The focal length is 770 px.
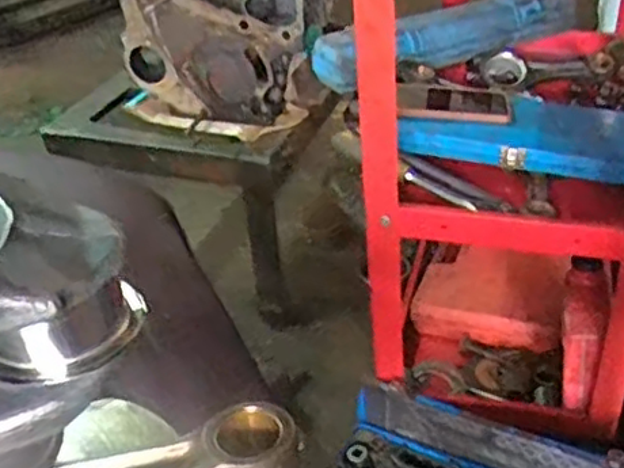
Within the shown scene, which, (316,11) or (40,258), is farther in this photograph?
(316,11)

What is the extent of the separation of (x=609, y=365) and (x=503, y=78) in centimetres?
51.9

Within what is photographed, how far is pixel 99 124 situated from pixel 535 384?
807mm

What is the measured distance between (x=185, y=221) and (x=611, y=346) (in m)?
0.723

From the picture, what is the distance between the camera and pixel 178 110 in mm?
1343

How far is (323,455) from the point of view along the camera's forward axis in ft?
3.489

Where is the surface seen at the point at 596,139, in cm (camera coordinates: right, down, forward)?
(38.3, -12.9, 101.7)

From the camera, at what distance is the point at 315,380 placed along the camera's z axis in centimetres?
128.7

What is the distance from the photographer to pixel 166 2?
1.241 m

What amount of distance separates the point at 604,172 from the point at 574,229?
0.300 ft

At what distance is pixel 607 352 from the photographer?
958 mm

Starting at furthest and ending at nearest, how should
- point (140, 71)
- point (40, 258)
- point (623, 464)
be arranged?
point (140, 71)
point (623, 464)
point (40, 258)

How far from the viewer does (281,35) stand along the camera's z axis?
123.1 centimetres

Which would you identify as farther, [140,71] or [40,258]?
[140,71]

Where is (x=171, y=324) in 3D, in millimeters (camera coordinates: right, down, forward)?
(-140, 94, 803)

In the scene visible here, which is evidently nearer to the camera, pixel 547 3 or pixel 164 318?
pixel 164 318

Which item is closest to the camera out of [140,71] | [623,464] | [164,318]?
[164,318]

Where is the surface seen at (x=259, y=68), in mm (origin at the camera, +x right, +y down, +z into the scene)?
(-75, -253, 1270)

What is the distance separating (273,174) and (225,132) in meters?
0.098

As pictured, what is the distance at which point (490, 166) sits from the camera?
3.280ft

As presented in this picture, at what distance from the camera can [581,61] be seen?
1.325 m

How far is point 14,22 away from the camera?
2670mm

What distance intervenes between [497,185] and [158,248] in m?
0.451
